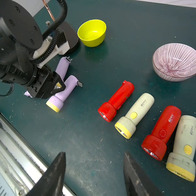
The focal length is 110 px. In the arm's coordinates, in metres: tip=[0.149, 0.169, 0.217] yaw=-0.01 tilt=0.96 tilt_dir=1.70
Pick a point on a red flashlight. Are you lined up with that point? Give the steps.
Red flashlight: pixel (160, 132)
Spot straight below the gripper: (109, 158)
Error right in the image: about 0.119 m
Error up in the image: about 0.047 m
Image right, in the arm's axes = (cos(yaw), sin(yaw)) = (cos(-0.01), sin(-0.01)) = (1.000, -0.010)
Image up, in the arm's axes = (-sin(yaw), cos(yaw)) = (0.010, 1.000)
Move = error right * image right + error up * image up = 0.119 * (1.000, -0.010) + 0.047 * (0.010, 1.000) = (0.119, 0.046) m
New position = tip + move = (0.149, 0.169) + (0.119, 0.046) = (0.268, 0.215) m
Length of the move = sqrt(0.119^2 + 0.046^2) = 0.128 m
Lined up (within 0.02 m)? 0.128 >= 0.02, so no
